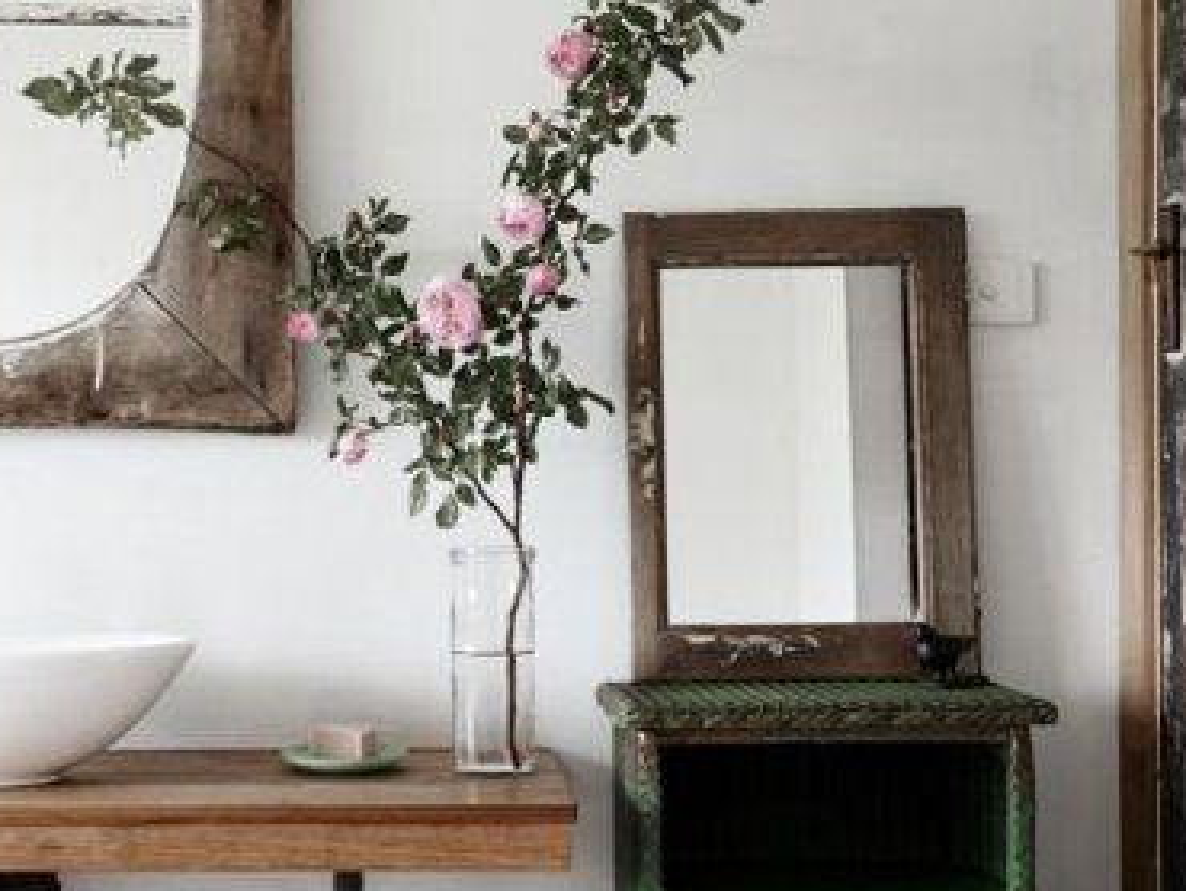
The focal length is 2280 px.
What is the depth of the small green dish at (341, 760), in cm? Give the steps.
Opposite edges: (284, 764), (406, 753)
True size ≈ 14.6 cm
Size in pixels = √((406 - 284)² + (764 - 753)²) = 122 px
Depth = focal length · true size / size in pixels = 2280 · 14.6 / 122 = 272.9 cm
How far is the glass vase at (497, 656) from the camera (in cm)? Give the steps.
Opposite edges: (491, 537), (491, 774)
True size ≈ 28.8 cm
Size in pixels = 774 - 537 = 237 px
Depth = focal length · true size / size in pixels = 2280 · 28.8 / 237 = 277.1 cm
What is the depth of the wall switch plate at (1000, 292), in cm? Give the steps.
Opposite edges: (1004, 257), (1004, 328)
True size ≈ 9.2 cm
Size in pixels = 328 - 257 = 71 px
Depth = focal length · true size / size in pixels = 2280 · 9.2 / 71 = 295.4 cm
